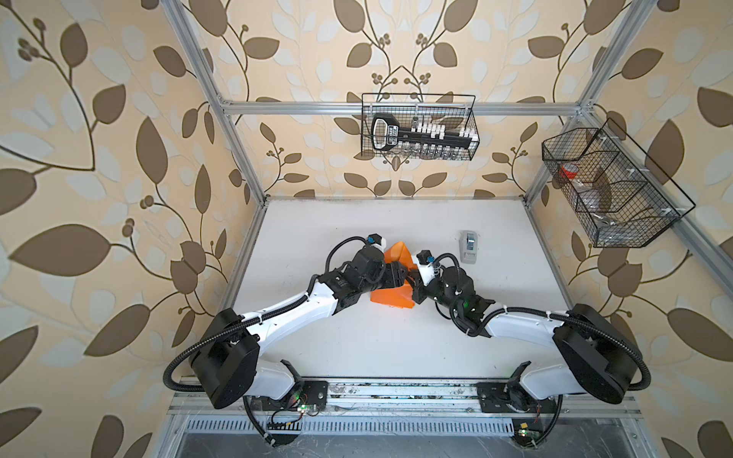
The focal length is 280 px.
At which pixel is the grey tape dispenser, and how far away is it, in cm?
(468, 239), 101.9 cm
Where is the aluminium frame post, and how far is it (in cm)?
(261, 195), 124.1 cm
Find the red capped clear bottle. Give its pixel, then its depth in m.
(570, 173), 0.898 m
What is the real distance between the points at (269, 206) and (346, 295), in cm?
77.9
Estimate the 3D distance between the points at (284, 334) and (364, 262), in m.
0.216
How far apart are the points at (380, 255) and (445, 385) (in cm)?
43.1
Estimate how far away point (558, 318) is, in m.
0.493
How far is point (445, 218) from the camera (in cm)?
121.2
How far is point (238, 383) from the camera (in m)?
0.430
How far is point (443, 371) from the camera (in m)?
0.817
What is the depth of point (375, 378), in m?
0.782
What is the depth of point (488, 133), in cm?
102.2
